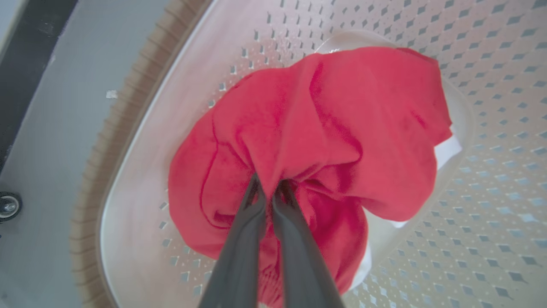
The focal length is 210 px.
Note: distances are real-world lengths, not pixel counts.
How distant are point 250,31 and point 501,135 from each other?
0.179m

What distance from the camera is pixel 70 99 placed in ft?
0.836

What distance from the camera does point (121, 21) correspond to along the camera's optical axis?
9.84 inches

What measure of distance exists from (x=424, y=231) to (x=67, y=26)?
46.3cm

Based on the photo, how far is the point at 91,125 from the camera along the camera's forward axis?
253mm

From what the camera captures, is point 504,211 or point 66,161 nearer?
point 504,211

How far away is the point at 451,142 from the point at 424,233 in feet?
0.258

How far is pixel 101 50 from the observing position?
252mm

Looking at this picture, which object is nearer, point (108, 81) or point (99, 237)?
point (99, 237)

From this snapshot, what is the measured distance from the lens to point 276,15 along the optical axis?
13.4 cm

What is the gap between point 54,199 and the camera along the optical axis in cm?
25.8

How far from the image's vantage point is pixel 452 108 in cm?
15.4

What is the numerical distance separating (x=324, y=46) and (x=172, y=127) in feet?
0.462

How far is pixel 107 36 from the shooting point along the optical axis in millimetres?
251

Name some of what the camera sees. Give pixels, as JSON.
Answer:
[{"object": "red garment", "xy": [333, 128]}]

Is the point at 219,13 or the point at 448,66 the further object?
the point at 448,66

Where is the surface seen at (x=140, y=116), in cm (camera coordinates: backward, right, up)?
(-10.3, -6.6, 1.7)

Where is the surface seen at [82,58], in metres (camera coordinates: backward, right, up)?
(-0.253, -0.242, 0.116)
